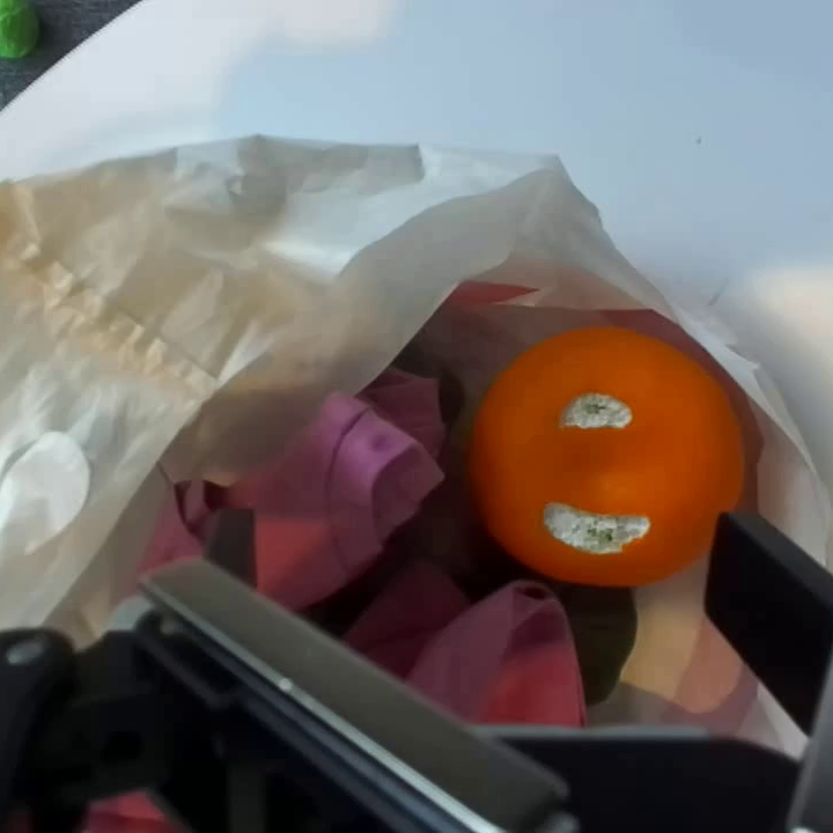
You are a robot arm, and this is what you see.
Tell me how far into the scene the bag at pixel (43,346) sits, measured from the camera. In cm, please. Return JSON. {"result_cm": 18.4}
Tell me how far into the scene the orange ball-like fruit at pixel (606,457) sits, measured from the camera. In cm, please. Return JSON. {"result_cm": 22.4}
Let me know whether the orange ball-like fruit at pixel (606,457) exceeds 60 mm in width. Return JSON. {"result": true}
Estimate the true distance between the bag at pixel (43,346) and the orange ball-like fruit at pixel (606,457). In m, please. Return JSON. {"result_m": 0.143}
